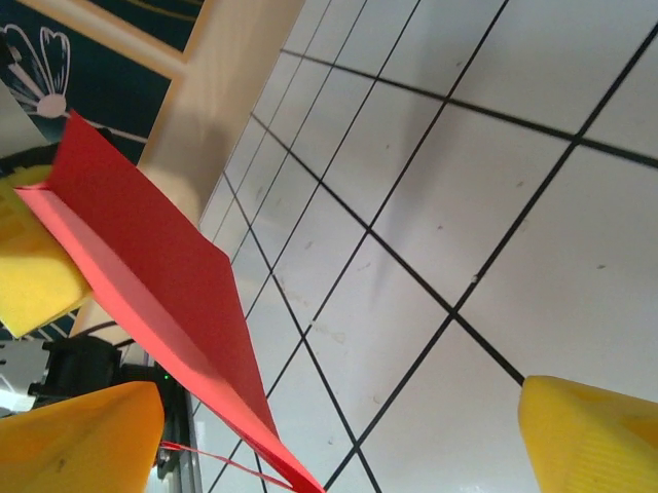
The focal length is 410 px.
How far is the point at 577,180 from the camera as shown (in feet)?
0.583

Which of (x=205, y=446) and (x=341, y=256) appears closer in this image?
(x=341, y=256)

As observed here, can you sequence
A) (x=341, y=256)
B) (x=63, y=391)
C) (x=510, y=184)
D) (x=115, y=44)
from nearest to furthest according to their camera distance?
(x=510, y=184), (x=341, y=256), (x=63, y=391), (x=115, y=44)

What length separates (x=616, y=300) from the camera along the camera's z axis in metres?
0.152

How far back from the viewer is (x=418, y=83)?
0.293 m

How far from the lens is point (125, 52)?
1.947 ft

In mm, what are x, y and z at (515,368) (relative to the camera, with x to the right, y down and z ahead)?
(82, 51, 176)

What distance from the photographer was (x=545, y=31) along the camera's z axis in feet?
0.705

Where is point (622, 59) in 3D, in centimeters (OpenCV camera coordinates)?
(12.9, -8.4, 17.7)

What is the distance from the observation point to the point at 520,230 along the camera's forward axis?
0.193 meters

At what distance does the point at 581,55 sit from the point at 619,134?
5.1cm

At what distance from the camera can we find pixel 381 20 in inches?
14.39

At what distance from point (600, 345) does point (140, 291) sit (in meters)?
0.162

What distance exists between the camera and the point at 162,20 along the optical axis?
0.590m

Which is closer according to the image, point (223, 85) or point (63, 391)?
point (63, 391)

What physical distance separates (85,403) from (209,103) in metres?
0.663

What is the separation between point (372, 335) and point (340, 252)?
7.8cm

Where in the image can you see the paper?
[154,273]
